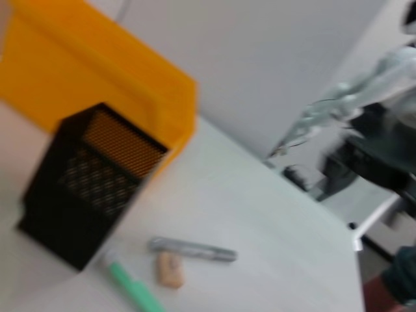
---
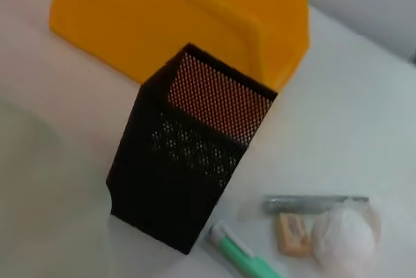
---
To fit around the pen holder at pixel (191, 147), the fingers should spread 69 millimeters.
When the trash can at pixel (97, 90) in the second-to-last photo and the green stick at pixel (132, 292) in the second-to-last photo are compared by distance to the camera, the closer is the green stick.
